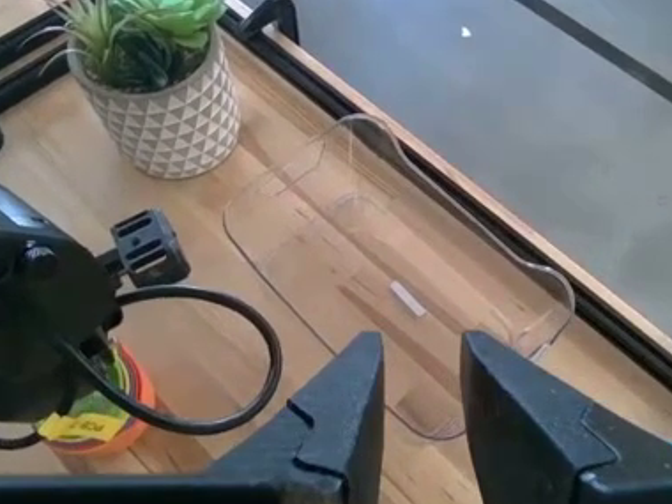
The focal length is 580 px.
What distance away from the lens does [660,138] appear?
166.7cm

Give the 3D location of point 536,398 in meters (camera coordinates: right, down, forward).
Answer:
(0.027, 0.019, 0.074)

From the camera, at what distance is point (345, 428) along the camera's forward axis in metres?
0.068

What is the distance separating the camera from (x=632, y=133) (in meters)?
1.679

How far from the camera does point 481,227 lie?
1.853ft

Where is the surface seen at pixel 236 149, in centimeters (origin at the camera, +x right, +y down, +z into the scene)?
(-10.5, -10.9, 61.7)

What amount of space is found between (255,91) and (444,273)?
298mm

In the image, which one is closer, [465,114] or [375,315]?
[375,315]

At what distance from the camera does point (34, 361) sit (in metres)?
0.257

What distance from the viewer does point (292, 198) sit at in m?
0.589

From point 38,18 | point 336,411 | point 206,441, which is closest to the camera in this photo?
point 336,411

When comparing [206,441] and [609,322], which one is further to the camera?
[609,322]

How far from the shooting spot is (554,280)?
537 millimetres

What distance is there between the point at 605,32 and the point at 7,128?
6.133 ft

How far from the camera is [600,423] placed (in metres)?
0.067

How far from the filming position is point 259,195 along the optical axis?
1.940 feet

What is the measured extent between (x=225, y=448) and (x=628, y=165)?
1544 millimetres

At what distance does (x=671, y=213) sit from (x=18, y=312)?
1701 mm

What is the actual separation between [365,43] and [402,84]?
0.683 feet

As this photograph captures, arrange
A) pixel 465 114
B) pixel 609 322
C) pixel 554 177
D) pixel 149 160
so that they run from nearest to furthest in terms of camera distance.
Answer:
1. pixel 609 322
2. pixel 149 160
3. pixel 554 177
4. pixel 465 114

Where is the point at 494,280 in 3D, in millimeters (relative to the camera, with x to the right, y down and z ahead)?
(154, 27, 548)

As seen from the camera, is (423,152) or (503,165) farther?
(503,165)

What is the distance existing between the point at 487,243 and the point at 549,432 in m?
0.517
